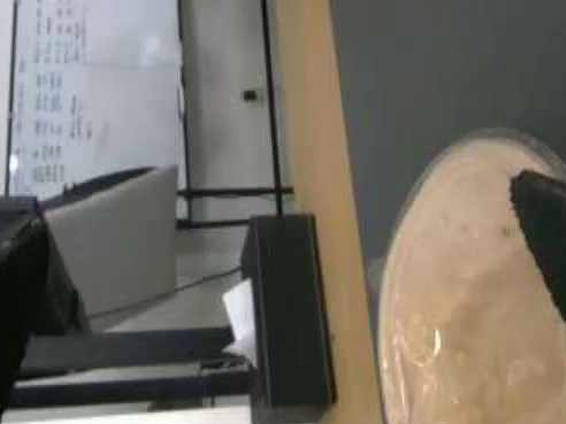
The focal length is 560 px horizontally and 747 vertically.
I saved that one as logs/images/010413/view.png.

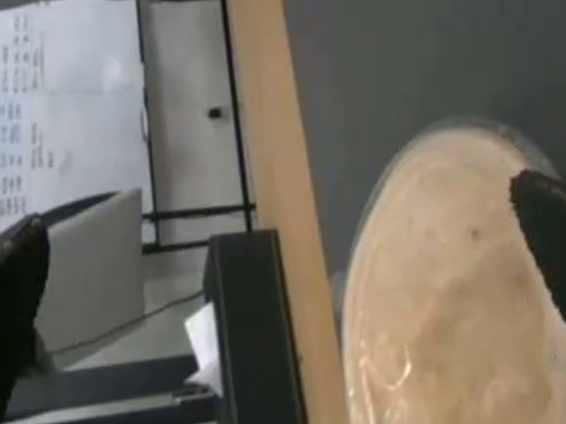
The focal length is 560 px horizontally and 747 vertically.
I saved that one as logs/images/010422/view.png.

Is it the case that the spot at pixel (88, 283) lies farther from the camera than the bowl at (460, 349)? Yes
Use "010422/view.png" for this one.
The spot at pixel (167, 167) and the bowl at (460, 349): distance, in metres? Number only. 3.15
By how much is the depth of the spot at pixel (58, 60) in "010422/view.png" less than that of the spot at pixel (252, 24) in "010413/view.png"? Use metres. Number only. 0.72
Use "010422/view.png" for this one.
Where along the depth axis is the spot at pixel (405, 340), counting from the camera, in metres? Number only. 0.34
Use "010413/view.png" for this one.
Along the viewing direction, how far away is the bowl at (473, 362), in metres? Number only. 0.36
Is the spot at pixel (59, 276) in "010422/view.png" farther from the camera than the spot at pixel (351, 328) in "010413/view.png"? Yes
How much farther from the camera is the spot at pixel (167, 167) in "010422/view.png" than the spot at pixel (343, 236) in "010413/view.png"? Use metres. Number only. 2.64
